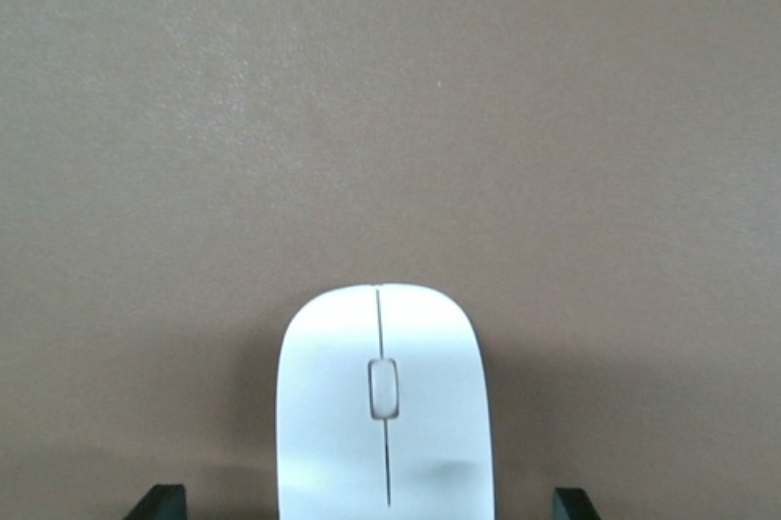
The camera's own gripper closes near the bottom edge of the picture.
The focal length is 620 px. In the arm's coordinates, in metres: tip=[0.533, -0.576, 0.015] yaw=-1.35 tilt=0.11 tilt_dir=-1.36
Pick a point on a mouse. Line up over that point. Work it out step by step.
Mouse: at (384, 456)
Where the gripper would land: (370, 498)
Error right in the picture ~ 0.005 m
Error up in the picture ~ 0.011 m
Picture right, in the arm's axes = (cos(yaw), sin(yaw)) = (cos(-1.35), sin(-1.35)) = (0.219, -0.976)
Picture up, in the arm's axes = (-sin(yaw), cos(yaw)) = (0.976, 0.219)
Move = error right * picture right + error up * picture up = 0.005 * (0.219, -0.976) + 0.011 * (0.976, 0.219) = (0.012, -0.002) m
New position = tip + move = (0.533, -0.576) + (0.012, -0.002) = (0.545, -0.578) m
Distance to move = sqrt(0.012**2 + (-0.002)**2) = 0.012 m
Lined up before the move (within 0.02 m)? 0.012 < 0.02, so yes
